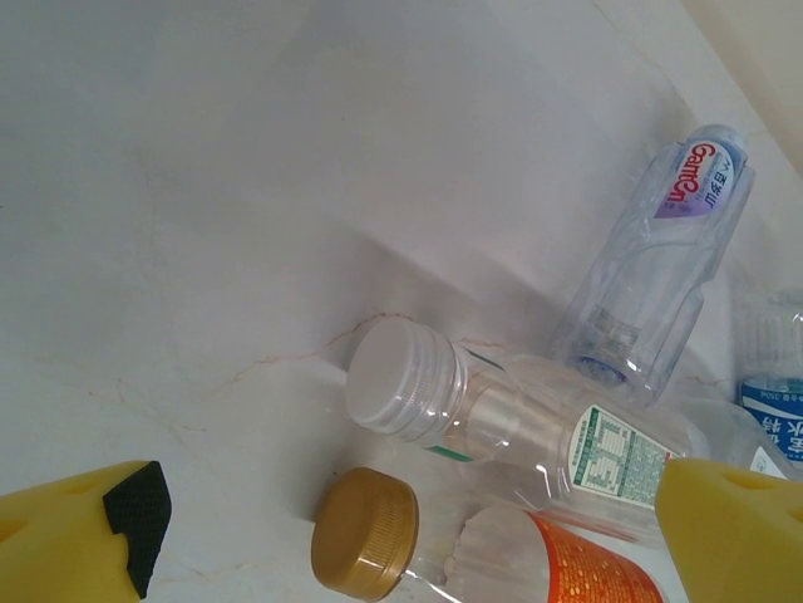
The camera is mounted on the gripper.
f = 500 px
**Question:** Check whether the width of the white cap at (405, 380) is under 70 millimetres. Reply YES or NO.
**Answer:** YES

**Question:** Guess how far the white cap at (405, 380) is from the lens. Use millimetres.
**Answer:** Around 155 millimetres

